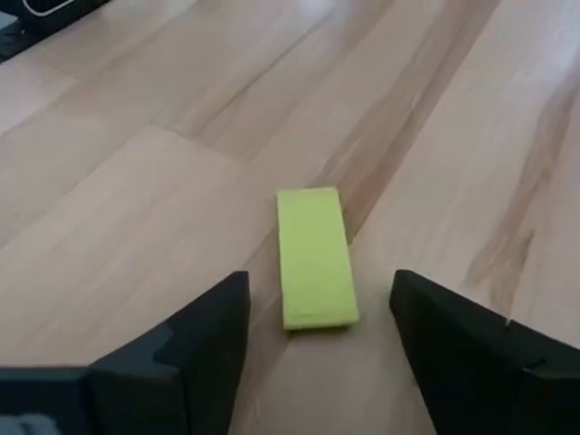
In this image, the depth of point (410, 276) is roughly 10.0 cm.
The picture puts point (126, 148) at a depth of 12.2 cm.
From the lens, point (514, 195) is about 11.7 cm away.
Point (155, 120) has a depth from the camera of 12.8 cm.
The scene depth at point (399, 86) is 14.1 cm.
